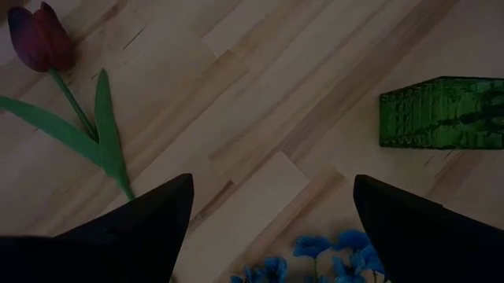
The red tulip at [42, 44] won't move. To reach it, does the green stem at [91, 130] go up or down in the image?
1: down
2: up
2

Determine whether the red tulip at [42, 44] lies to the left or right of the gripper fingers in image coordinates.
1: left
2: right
1

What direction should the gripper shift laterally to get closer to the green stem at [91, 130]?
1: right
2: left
2

